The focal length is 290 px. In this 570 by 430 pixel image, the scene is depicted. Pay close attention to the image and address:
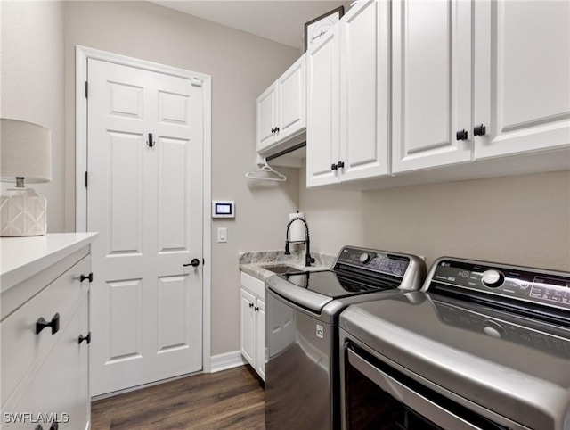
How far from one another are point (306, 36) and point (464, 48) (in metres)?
1.44

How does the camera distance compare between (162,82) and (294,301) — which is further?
(162,82)

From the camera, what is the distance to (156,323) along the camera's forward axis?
2195 millimetres

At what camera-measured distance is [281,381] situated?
4.64 feet

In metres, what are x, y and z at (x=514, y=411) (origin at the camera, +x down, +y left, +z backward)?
(0.38, -0.44, -0.55)

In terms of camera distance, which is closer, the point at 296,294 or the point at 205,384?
the point at 296,294

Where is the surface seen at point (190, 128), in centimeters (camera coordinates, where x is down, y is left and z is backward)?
(-70, 77, -233)

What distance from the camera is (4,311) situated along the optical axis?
1.50 feet

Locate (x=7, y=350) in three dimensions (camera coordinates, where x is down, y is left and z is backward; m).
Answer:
(0.23, 0.47, -0.48)

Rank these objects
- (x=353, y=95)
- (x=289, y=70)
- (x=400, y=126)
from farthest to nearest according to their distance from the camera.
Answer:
1. (x=289, y=70)
2. (x=353, y=95)
3. (x=400, y=126)

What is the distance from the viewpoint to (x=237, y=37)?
251cm

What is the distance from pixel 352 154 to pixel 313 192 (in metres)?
1.09

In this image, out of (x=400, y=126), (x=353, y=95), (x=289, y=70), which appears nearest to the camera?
(x=400, y=126)

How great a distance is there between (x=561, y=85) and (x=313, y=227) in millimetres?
1877

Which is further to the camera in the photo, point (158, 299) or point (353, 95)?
point (158, 299)

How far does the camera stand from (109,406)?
1925 millimetres

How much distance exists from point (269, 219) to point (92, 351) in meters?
1.64

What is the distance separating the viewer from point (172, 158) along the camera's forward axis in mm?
2268

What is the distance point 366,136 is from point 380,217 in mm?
637

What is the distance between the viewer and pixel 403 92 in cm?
121

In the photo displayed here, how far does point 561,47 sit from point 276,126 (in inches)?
66.2

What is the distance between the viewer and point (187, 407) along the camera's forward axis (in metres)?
1.90

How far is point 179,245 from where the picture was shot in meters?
2.29
